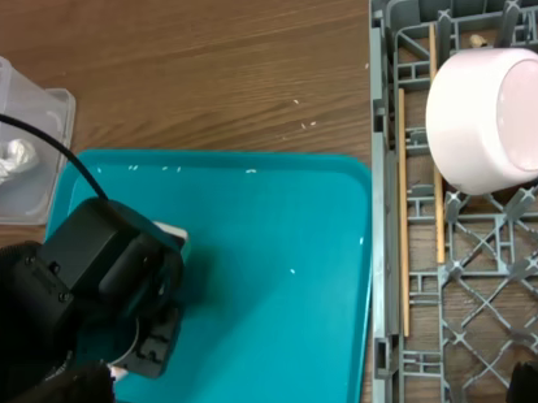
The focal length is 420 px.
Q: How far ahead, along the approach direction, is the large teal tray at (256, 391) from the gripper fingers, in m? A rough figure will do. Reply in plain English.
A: The large teal tray is 0.25 meters ahead.
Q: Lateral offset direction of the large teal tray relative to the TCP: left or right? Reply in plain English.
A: Should be left.
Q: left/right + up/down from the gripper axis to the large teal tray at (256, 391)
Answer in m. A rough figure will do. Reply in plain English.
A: You'd move 0.06 meters to the left and 0.26 meters down.
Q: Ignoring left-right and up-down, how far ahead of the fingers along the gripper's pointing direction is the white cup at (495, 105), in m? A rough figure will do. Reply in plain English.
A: The white cup at (495, 105): 0.23 meters.
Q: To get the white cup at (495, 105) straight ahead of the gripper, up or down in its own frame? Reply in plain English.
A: In the gripper's own frame, the vertical direction toward the white cup at (495, 105) is up.
